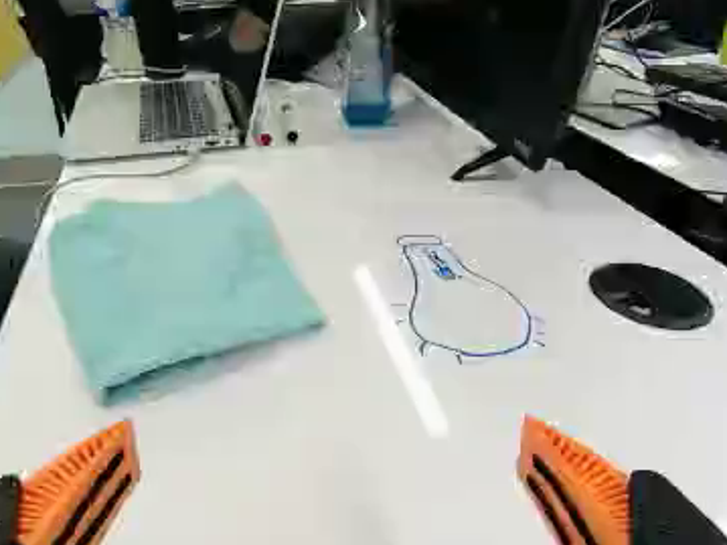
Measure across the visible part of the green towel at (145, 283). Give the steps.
Actual size ≈ 18.5 cm
Edges: (58, 311), (279, 242)
Size in pixels = sqrt((279 - 58)^2 + (311 - 242)^2) = 232 px
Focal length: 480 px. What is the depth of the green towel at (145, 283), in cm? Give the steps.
Distance from the camera = focal length * actual size / size in pixels = 480 * 18.5 / 232 = 38.3 cm
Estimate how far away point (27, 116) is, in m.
3.116
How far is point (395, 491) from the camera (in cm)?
25.1
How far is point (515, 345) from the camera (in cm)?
34.3
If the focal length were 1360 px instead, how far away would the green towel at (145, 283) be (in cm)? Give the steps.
Distance from the camera = focal length * actual size / size in pixels = 1360 * 18.5 / 232 = 108.4 cm
